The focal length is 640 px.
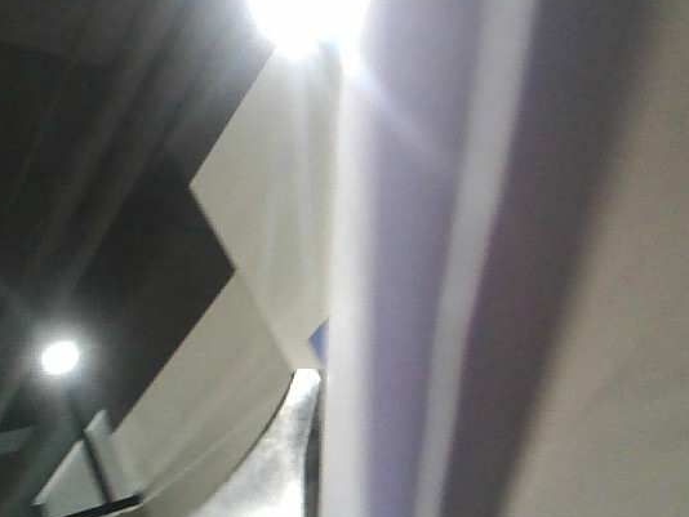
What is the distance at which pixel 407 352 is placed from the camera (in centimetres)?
7.3

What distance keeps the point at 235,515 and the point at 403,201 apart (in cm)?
4.1

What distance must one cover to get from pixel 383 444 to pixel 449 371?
0.038 feet

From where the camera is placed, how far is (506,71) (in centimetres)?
12.8

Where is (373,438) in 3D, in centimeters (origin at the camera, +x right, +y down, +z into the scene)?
(0.3, 2.0, 7.1)

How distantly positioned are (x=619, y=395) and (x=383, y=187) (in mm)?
772

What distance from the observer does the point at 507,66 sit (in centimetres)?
12.4

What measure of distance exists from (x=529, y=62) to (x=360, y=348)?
8.9 cm

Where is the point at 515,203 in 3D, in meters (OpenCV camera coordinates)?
(0.020, -0.007, 0.076)

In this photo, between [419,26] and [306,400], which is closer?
[419,26]

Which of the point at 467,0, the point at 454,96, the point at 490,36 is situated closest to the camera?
the point at 467,0

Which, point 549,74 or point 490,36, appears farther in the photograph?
point 549,74

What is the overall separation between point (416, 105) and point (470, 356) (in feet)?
0.101

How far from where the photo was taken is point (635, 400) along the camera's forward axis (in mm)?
756

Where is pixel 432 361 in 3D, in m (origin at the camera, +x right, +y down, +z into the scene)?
(0.010, 0.012, 0.074)

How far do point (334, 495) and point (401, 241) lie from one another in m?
0.031

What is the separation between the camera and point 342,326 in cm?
7.8

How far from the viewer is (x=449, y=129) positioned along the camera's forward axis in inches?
3.27

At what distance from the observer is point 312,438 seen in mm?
85

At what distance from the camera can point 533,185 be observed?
0.252ft

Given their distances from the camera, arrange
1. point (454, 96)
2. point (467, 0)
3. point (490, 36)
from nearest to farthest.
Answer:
point (467, 0) < point (490, 36) < point (454, 96)

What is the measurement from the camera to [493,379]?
0.089 meters

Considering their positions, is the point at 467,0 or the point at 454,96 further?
the point at 454,96
